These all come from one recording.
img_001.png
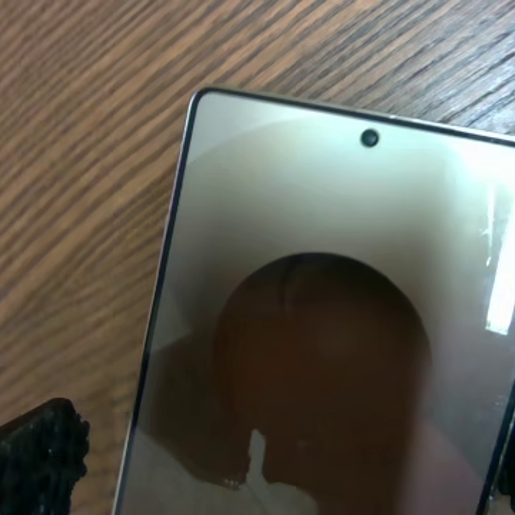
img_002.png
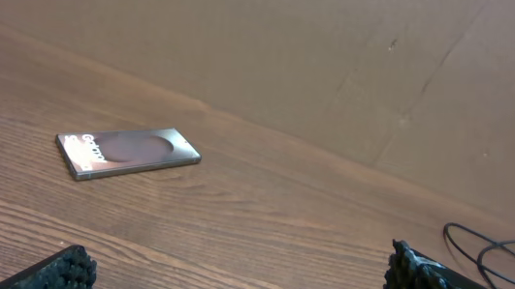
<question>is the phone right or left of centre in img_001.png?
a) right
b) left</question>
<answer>a</answer>
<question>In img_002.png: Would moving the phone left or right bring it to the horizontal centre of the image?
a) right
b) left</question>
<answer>a</answer>
